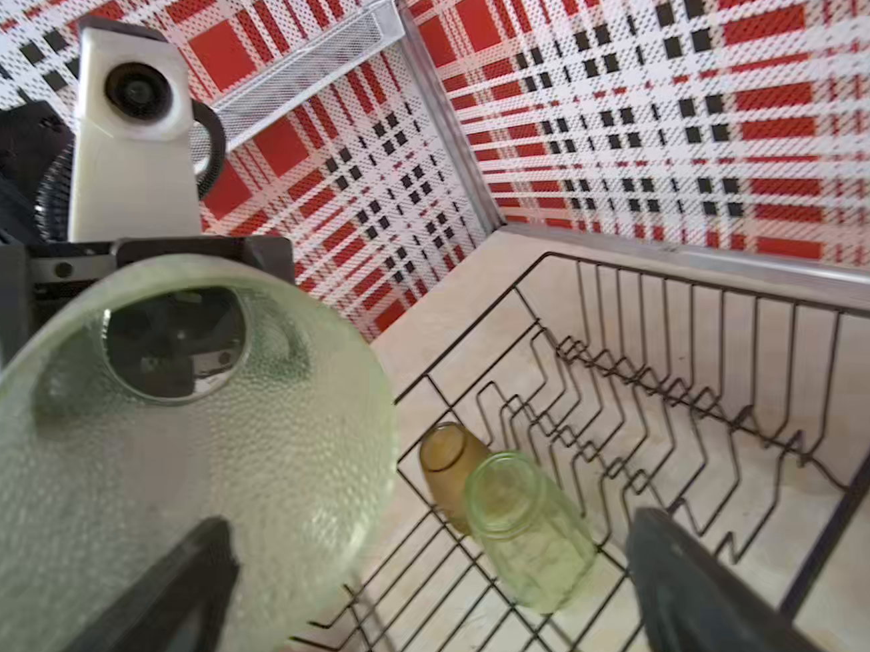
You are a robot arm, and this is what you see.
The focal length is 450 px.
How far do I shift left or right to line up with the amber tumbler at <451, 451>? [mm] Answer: right 21
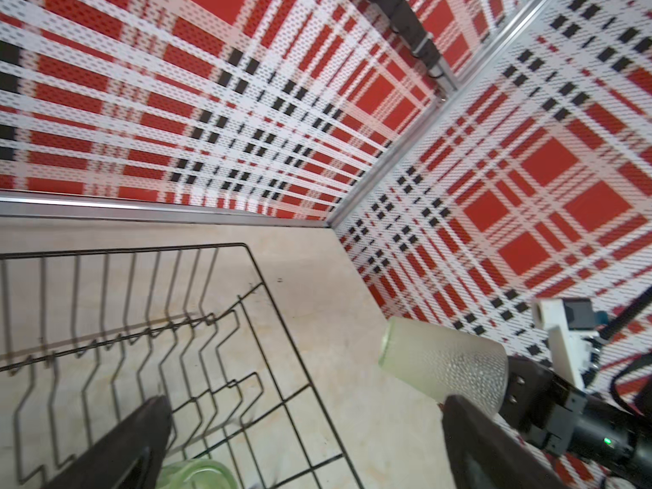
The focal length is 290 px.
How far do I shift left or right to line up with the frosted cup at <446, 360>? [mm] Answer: right 149
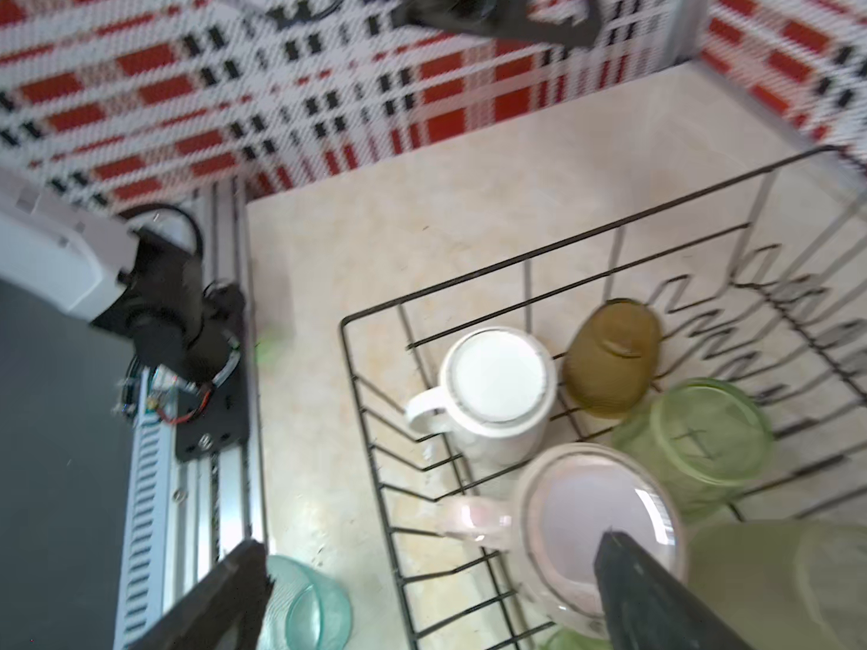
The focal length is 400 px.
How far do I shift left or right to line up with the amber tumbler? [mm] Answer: right 132
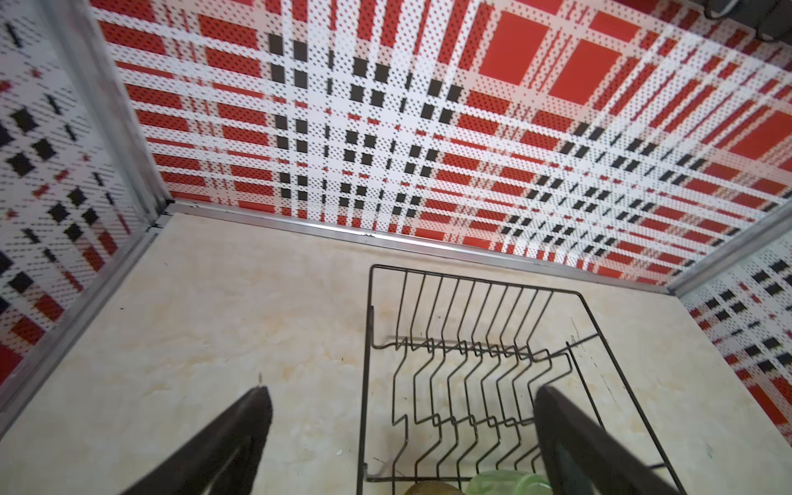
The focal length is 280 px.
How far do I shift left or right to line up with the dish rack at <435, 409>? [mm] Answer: right 49
